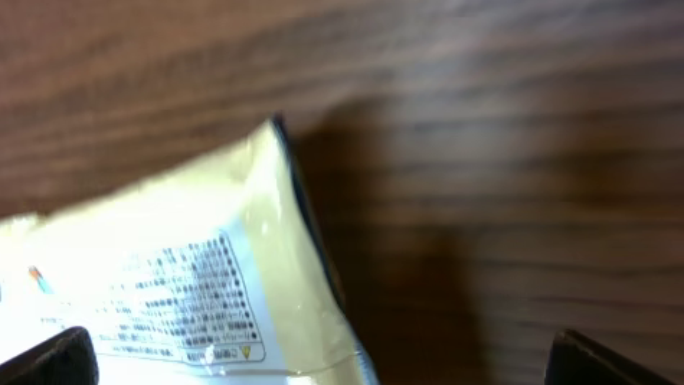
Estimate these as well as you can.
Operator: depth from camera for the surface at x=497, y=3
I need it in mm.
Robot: 122
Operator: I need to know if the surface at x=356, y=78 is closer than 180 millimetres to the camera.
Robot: yes
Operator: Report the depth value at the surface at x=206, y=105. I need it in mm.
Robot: 159
